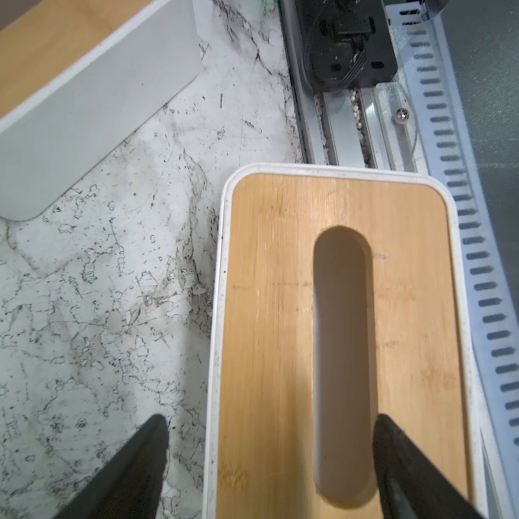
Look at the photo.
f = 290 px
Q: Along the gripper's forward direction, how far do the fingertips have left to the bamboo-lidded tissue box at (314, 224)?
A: 0.076 m
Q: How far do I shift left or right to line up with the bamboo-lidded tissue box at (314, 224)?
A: right 0.025 m
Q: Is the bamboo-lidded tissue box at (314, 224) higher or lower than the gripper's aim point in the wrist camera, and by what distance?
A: up 0.039 m
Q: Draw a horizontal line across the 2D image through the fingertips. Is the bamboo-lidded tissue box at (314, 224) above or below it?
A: above
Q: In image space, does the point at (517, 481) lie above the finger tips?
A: no
